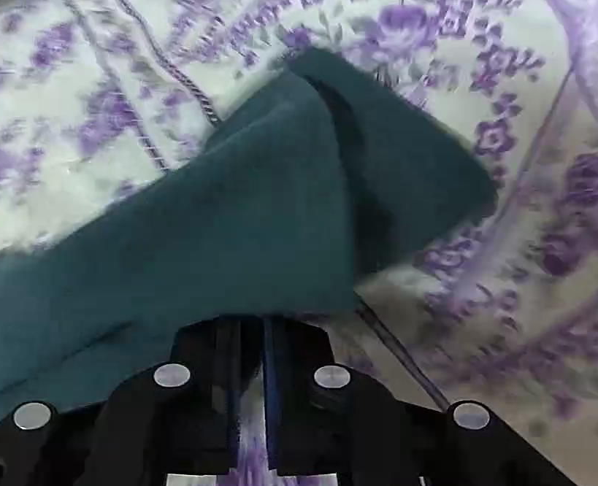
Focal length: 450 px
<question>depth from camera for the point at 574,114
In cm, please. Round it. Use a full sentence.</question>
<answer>The point at 574,114 is at a depth of 14 cm.</answer>
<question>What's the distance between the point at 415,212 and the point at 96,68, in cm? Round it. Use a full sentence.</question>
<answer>The direct distance between the point at 415,212 and the point at 96,68 works out to 19 cm.</answer>
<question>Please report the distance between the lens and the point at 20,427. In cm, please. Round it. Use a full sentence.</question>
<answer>The point at 20,427 has a depth from the camera of 6 cm.</answer>
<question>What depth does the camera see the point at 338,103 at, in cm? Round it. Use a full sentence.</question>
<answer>From the lens, the point at 338,103 is about 15 cm away.</answer>
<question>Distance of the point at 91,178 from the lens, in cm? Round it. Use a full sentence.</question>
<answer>The range from the camera to the point at 91,178 is 19 cm.</answer>
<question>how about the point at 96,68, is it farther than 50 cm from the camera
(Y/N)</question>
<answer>N.</answer>
